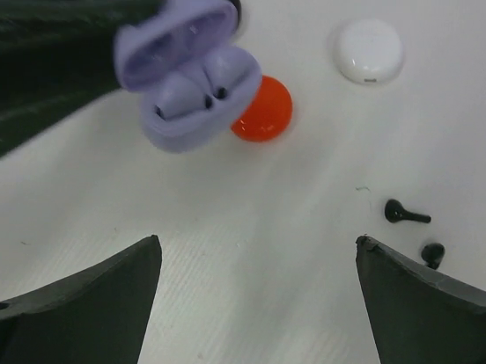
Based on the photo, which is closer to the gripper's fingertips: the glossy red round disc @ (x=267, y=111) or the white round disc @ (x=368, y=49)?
glossy red round disc
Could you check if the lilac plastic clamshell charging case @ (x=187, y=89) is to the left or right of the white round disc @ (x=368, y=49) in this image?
left
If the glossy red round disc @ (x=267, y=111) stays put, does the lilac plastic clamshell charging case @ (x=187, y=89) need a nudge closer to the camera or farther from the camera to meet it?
farther
